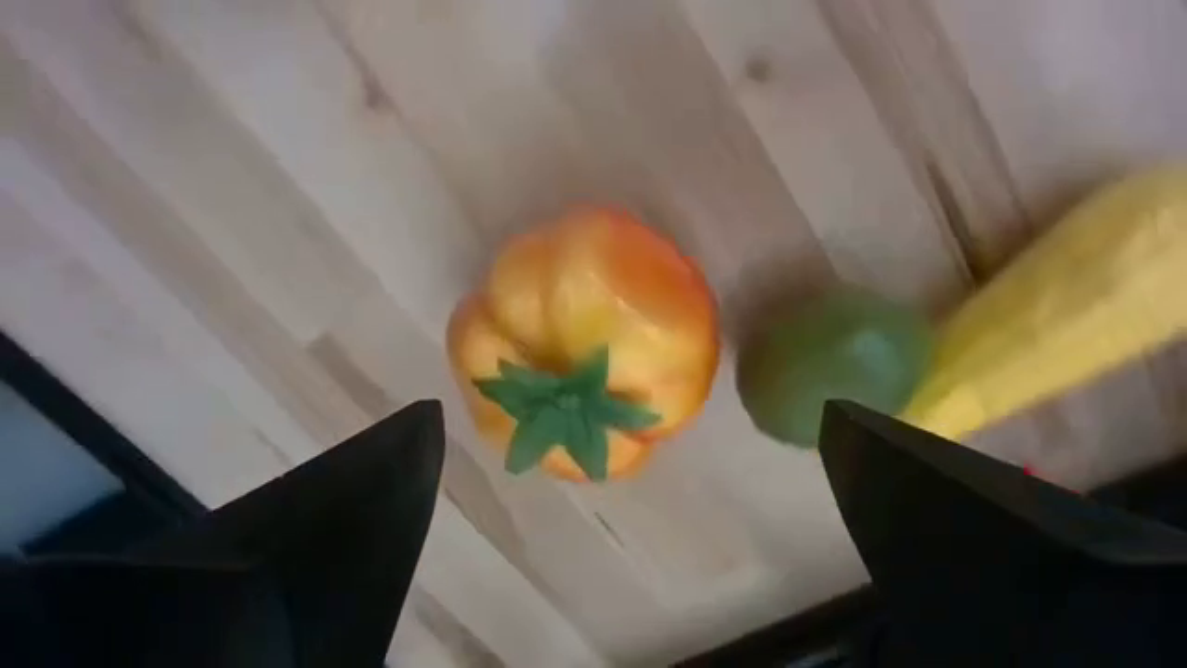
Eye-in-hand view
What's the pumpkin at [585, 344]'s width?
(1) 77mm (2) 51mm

1

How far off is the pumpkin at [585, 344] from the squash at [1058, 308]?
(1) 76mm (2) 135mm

2

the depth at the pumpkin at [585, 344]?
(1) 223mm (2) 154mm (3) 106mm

2

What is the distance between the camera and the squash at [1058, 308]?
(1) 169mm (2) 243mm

1

